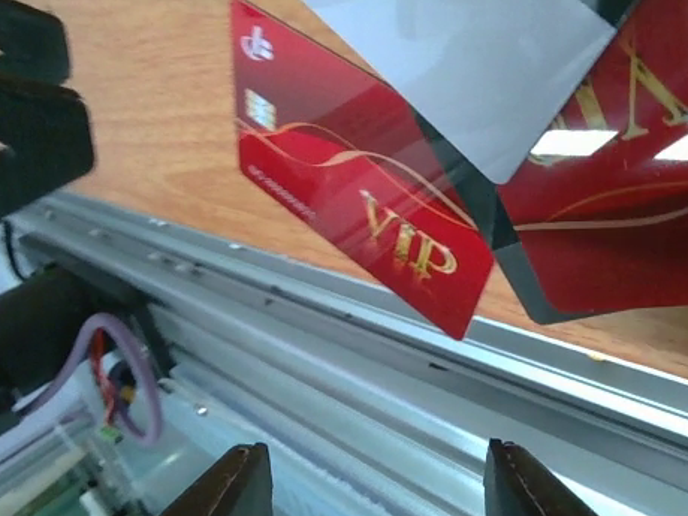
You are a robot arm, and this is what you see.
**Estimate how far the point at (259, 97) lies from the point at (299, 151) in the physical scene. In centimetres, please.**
1.7 cm

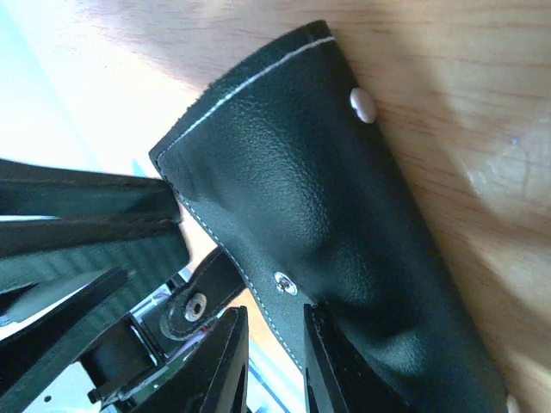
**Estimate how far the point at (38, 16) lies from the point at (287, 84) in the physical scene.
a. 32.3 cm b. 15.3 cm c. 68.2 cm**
a

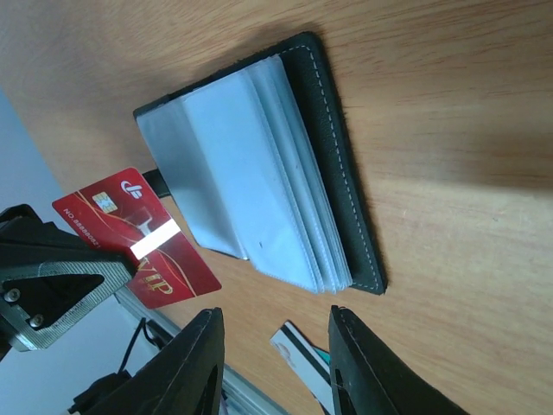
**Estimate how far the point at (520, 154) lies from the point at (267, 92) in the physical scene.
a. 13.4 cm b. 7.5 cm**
b

